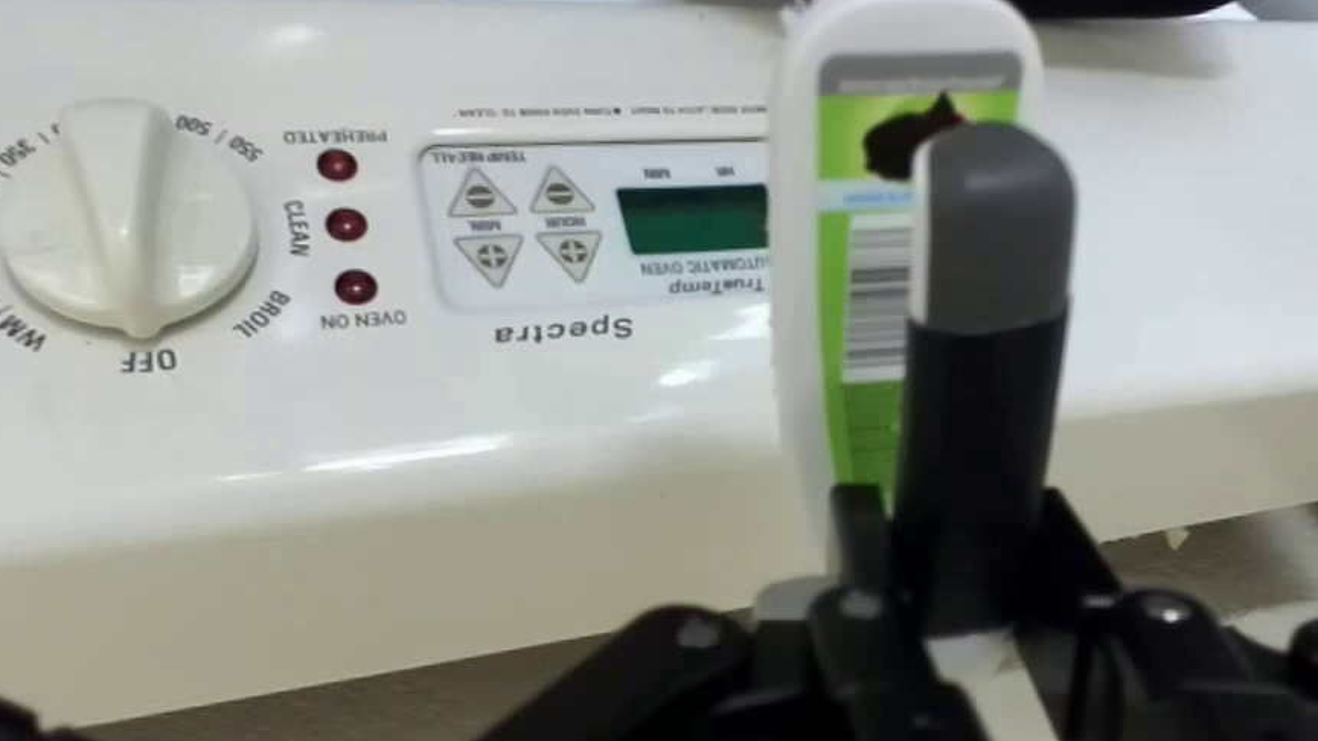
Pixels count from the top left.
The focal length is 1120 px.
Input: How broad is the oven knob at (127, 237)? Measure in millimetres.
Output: 50
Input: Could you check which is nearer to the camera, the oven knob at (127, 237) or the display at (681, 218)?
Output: oven knob
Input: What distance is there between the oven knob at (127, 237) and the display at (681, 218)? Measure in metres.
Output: 0.132
